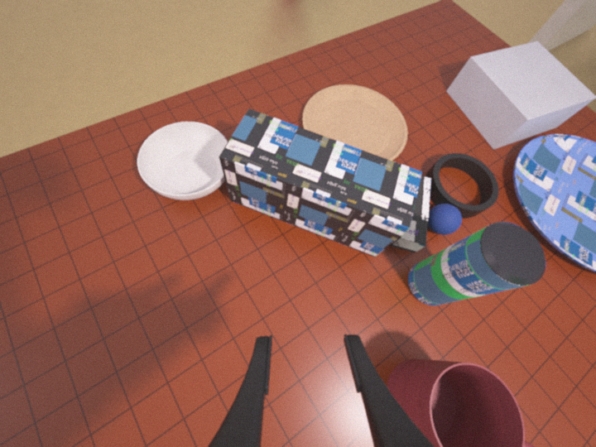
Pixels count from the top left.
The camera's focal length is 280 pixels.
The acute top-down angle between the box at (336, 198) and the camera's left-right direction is 21 deg.
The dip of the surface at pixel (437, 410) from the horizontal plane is 0 deg.
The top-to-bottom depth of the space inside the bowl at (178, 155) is 3.0 centimetres.
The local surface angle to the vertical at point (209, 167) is 90 deg.
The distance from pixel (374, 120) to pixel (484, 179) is 18.1 centimetres.
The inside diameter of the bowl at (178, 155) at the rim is 10.6 centimetres.
